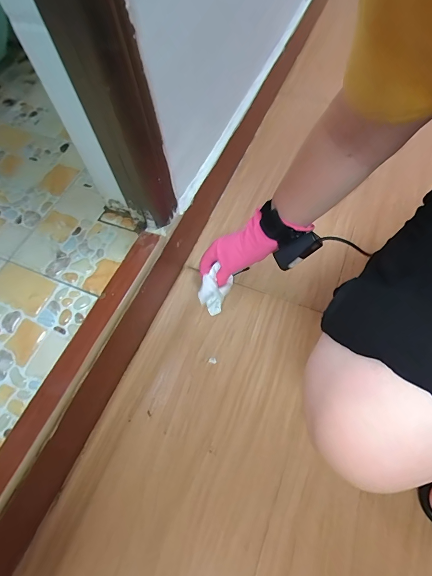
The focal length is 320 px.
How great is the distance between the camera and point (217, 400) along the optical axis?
0.515 m

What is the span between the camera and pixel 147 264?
0.490 meters

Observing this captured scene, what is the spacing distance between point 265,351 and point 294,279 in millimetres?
150

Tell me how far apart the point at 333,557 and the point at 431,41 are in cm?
54.6

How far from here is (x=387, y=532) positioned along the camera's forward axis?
0.420 meters

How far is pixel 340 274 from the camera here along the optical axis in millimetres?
606

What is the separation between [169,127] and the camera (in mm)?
438

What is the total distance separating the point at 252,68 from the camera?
67.2 centimetres

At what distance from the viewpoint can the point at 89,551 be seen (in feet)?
1.389

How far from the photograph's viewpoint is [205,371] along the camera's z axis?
21.07 inches

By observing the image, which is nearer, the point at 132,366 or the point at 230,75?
the point at 132,366

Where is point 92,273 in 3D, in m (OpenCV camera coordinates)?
(-0.209, -0.024, 0.541)

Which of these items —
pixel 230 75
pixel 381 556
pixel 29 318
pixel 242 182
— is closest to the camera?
pixel 381 556

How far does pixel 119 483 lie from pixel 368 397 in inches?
15.02

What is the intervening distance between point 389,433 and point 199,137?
0.504m

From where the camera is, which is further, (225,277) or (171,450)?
(225,277)

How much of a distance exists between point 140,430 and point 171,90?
0.496 metres

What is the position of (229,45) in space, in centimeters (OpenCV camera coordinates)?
(2.5, -43.5, 57.2)

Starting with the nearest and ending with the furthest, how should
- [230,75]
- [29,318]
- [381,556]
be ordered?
[381,556], [29,318], [230,75]

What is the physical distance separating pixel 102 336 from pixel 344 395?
0.310m

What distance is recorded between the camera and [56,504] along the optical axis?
17.90 inches

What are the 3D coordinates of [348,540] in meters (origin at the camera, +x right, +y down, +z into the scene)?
(0.174, 0.332, 0.419)

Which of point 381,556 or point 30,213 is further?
point 30,213
